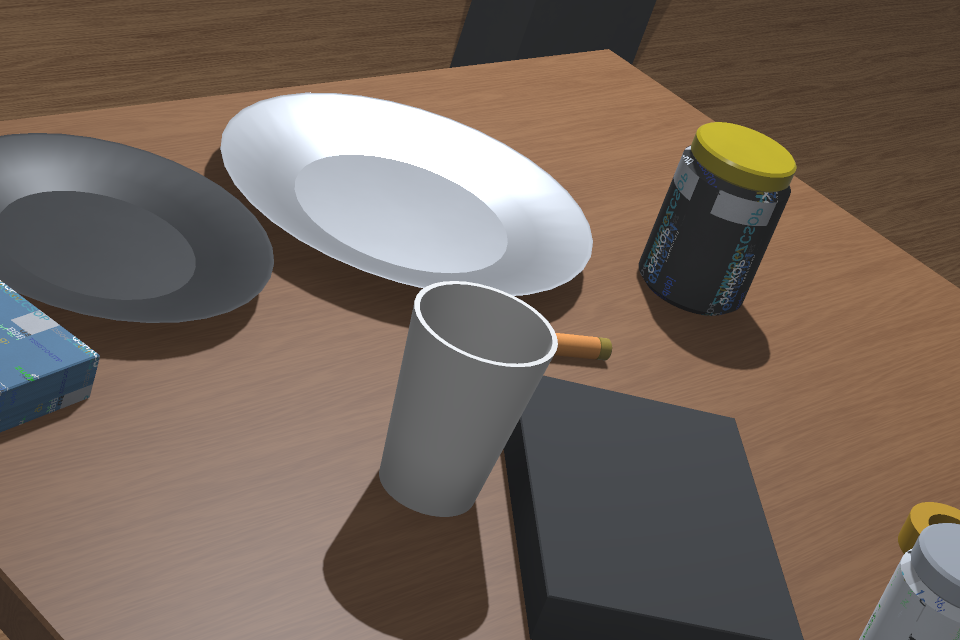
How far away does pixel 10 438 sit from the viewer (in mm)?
1053

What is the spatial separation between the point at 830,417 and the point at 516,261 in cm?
23.6

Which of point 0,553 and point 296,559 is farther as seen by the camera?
point 296,559

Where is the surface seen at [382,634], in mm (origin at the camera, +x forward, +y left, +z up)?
(1011, 49, -158)

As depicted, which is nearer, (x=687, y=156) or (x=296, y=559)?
(x=296, y=559)

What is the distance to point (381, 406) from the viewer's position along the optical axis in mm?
1186

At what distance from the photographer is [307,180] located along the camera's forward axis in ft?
4.557

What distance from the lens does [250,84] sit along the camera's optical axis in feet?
11.405

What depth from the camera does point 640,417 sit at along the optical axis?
1.205 meters

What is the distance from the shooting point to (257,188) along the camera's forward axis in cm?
133.1

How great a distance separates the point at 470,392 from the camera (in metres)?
1.056

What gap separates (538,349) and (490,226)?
32.6 cm

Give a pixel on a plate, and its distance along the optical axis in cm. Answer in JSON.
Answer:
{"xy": [405, 193], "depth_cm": 141.8}

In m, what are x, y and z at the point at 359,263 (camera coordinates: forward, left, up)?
(1.285, 0.077, 0.036)

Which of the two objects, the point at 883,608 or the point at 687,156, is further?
the point at 687,156

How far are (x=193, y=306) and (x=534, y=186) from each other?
35.3 centimetres

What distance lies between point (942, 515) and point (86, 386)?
1.732 ft

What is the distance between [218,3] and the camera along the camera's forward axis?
12.219 ft

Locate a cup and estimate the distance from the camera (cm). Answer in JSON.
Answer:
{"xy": [460, 393], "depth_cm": 105.8}
